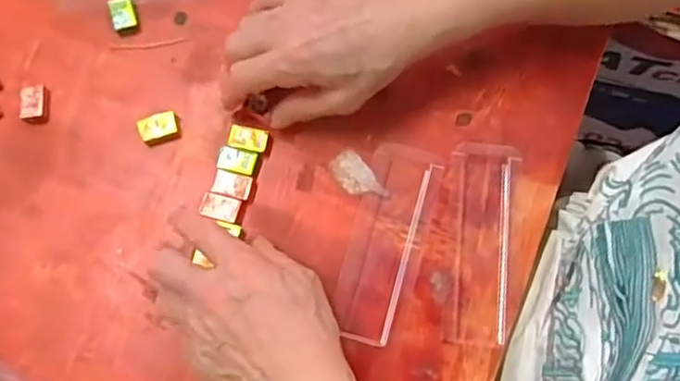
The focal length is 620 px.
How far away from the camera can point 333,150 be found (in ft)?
1.42

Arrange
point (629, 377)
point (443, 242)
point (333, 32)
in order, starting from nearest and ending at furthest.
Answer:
point (629, 377) → point (333, 32) → point (443, 242)

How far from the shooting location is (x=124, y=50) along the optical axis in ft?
1.49

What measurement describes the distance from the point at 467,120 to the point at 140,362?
0.27 m

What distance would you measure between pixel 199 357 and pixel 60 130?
206 mm

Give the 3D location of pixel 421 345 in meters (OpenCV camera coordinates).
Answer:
(0.052, 0.099, 0.397)

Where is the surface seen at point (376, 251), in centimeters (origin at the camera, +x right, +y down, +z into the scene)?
(2.4, 4.0, 41.1)

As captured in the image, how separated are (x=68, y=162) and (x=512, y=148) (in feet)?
1.01

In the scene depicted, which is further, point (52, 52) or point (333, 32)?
point (52, 52)

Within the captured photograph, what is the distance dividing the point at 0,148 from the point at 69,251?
3.64 inches

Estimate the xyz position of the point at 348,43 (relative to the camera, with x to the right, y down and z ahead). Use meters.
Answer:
(0.005, -0.087, 0.370)

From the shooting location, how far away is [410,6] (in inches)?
15.01

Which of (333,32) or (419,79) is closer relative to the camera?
(333,32)

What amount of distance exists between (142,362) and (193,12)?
0.25m

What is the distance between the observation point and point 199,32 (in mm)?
459

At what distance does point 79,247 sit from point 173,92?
12.6 cm

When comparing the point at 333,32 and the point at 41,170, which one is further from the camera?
the point at 41,170

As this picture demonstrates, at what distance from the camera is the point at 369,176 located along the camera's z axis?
424mm

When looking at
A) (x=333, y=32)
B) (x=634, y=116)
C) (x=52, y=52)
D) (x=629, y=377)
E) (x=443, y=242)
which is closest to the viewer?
(x=629, y=377)

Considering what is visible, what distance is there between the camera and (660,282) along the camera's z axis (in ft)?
0.93

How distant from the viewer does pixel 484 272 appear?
405mm

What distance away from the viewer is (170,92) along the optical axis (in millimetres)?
447

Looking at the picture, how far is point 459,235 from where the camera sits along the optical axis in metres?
0.41
